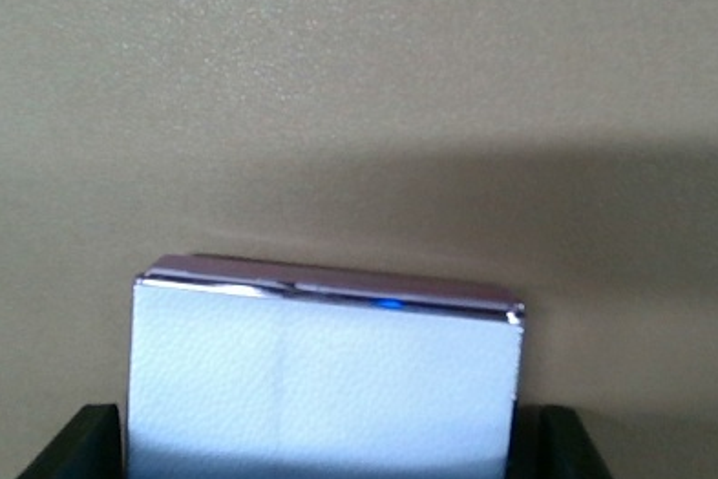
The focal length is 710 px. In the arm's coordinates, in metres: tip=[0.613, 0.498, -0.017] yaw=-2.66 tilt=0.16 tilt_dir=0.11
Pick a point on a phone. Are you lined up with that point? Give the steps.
Phone: at (318, 414)
Spot straight below the gripper: (336, 426)
Error right in the picture ≈ 0.003 m
Error up in the picture ≈ 0.016 m
Picture right, in the arm's axes = (cos(yaw), sin(yaw)) = (cos(-2.66), sin(-2.66)) = (-0.886, -0.463)
Picture up, in the arm's axes = (-sin(yaw), cos(yaw)) = (0.463, -0.886)
Move = error right × picture right + error up × picture up = 0.003 × (-0.886, -0.463) + 0.016 × (0.463, -0.886) = (0.005, -0.016) m
Goal = tip + move = (0.613, 0.498) + (0.005, -0.016) = (0.618, 0.482) m
Distance to move = √(0.005² + (-0.016)²) = 0.017 m
Lined up (within 0.02 m)? 0.017 < 0.02, so yes
